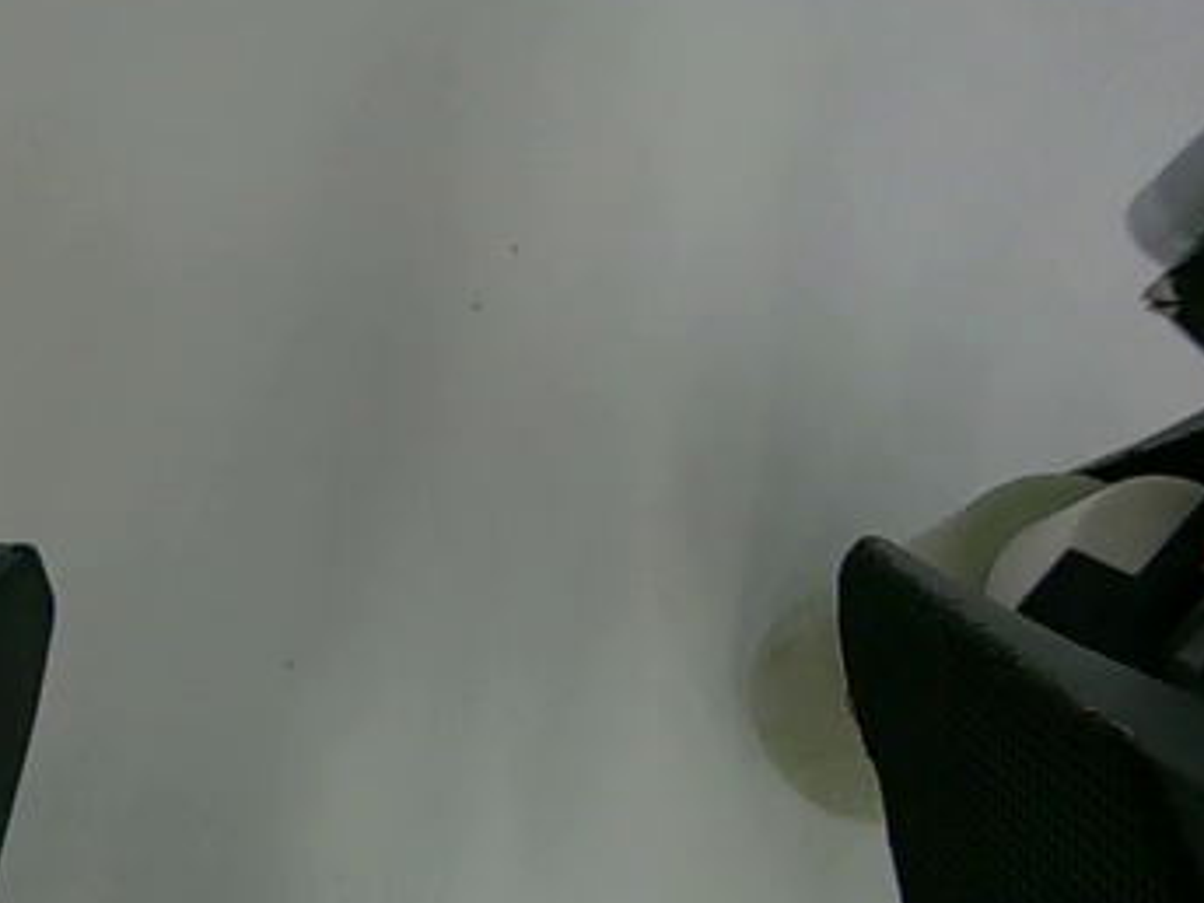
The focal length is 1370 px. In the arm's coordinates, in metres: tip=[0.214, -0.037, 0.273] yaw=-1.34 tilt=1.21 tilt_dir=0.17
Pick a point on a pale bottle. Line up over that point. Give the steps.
Pale bottle: at (817, 687)
Where the gripper would land: (305, 765)
Offset right in the picture: about 0.130 m
Offset up in the picture: about 0.016 m
Picture right, in the arm's axes = (cos(yaw), sin(yaw)) = (cos(-1.34), sin(-1.34)) = (0.229, -0.973)
Picture up, in the arm's axes = (-sin(yaw), cos(yaw)) = (0.973, 0.229)
Move = offset right * picture right + offset up * picture up = 0.130 * (0.229, -0.973) + 0.016 * (0.973, 0.229) = (0.045, -0.123) m
New position = tip + move = (0.214, -0.037) + (0.045, -0.123) = (0.259, -0.160) m
Distance to move = sqrt(0.045^2 + (-0.123)^2) = 0.131 m
Already lined up (within 0.02 m)? 0.131 >= 0.02, so no
